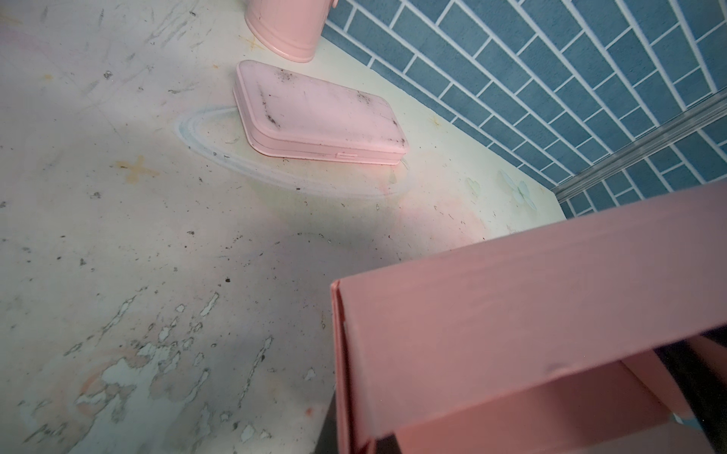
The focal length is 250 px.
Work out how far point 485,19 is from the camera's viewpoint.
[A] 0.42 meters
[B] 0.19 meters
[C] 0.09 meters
A
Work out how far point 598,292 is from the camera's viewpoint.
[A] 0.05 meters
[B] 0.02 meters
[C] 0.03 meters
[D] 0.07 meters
D
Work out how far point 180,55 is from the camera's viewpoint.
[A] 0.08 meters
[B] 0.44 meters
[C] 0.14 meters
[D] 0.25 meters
D
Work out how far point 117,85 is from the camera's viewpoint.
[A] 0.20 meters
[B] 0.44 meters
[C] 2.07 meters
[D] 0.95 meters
A
